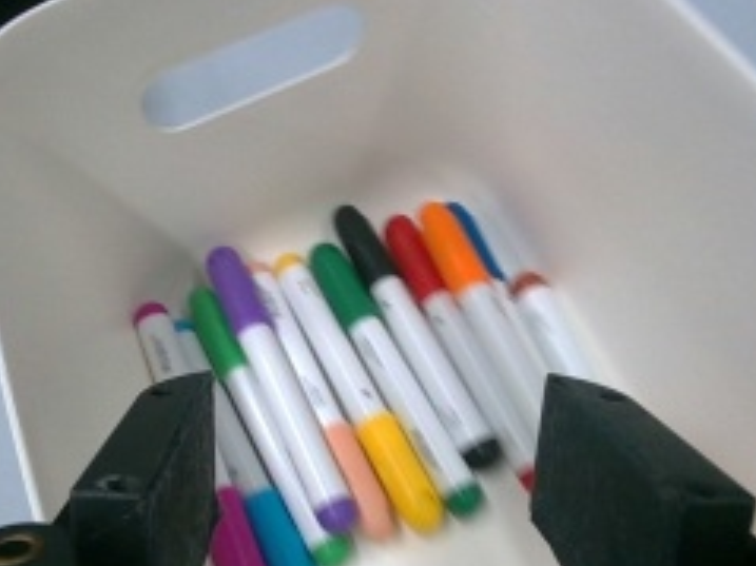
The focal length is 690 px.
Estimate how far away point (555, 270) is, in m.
0.28
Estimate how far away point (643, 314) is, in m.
0.24
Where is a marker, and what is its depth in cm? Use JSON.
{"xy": [349, 301], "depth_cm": 28.8}
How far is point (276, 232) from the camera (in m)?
0.31
